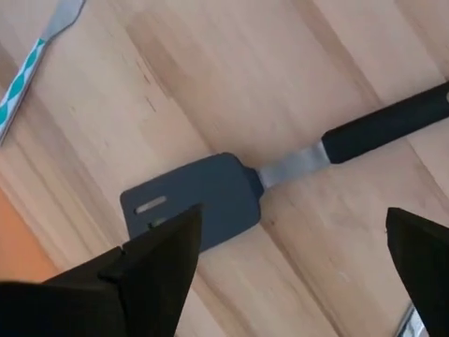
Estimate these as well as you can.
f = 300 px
Explaining to a person looking back at the camera: is the handle near (369, 132) on their left or right relative to the slotted spatula near (216, 183)?
=> left
Hit the knife near (2, 110) sideways toward the farthest side edge of the frame. Which way is that, right or left?
=> right
After mirroring the image horizontally, which of the two has the smaller x coordinate, the handle near (369, 132) or the knife near (2, 110)?
=> the handle
From the camera's view, which side of the gripper is the slotted spatula near (216, 183) not on, left or right?
=> right
